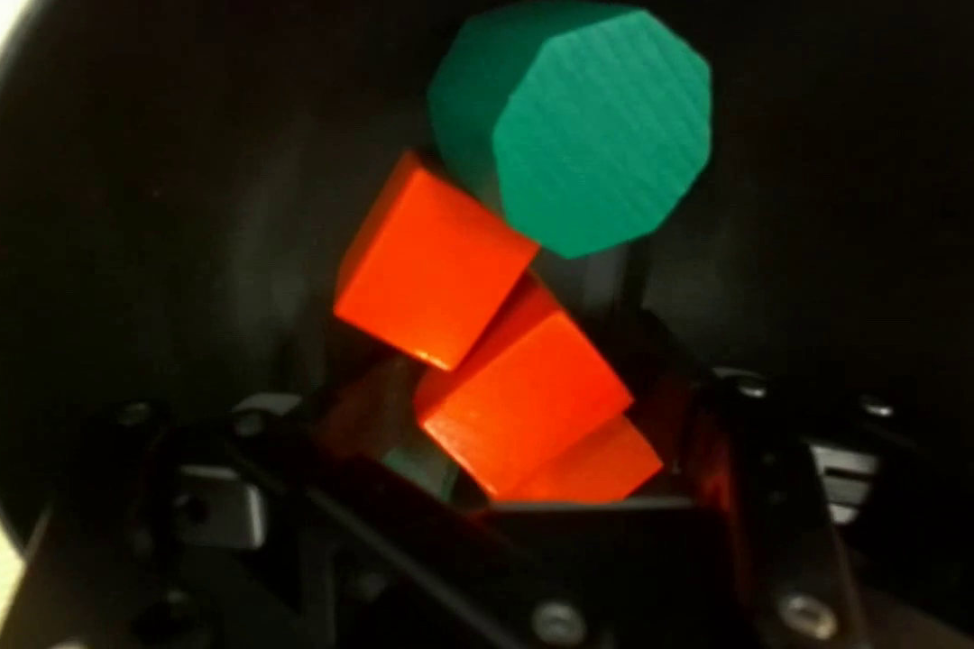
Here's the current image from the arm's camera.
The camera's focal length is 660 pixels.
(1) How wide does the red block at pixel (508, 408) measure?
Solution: Looks like 0.038 metres.
